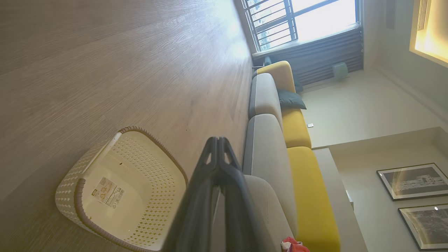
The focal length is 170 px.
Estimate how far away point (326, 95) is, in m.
3.424
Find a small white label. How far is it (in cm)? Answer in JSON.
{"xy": [107, 193], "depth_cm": 46.2}
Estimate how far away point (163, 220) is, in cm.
50.1
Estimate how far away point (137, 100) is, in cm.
64.6
